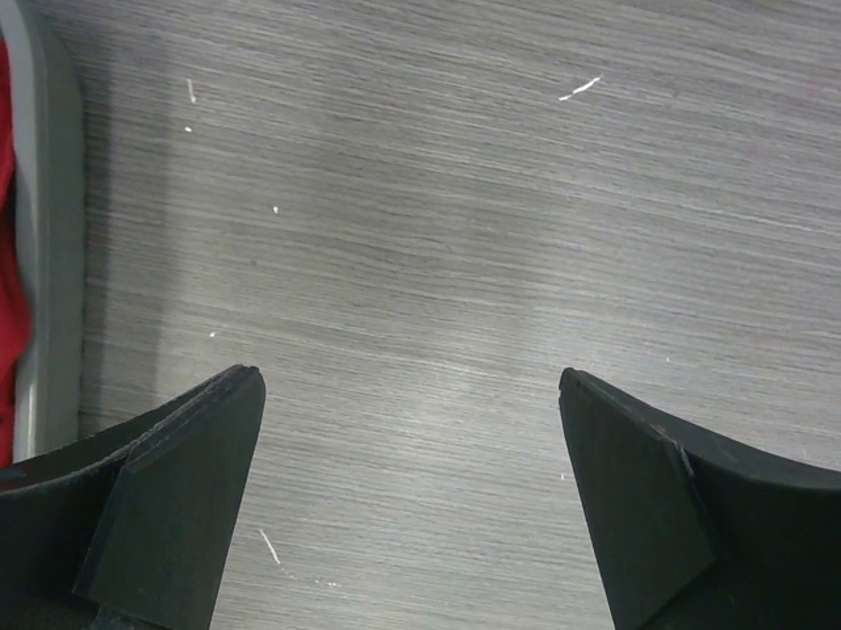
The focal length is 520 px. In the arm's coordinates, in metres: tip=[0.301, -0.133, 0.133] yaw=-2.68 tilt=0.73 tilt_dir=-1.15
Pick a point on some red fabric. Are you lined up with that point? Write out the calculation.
Red fabric: at (13, 301)
Going straight down, the gripper lands at: (404, 319)
Gap right in the picture ≈ -0.148 m
Gap up in the picture ≈ 0.018 m
Picture right, in the arm's axes = (cos(yaw), sin(yaw)) = (cos(-2.68), sin(-2.68)) = (-0.895, -0.445)
Picture up, in the arm's axes = (-sin(yaw), cos(yaw)) = (0.445, -0.895)
Move = gap right * picture right + gap up * picture up = -0.148 * (-0.895, -0.445) + 0.018 * (0.445, -0.895) = (0.140, 0.050) m
New position = tip + move = (0.301, -0.133) + (0.140, 0.050) = (0.441, -0.083) m
Length of the move = sqrt(0.140^2 + 0.050^2) = 0.149 m
Lined up (within 0.02 m)? 0.149 >= 0.02, so no
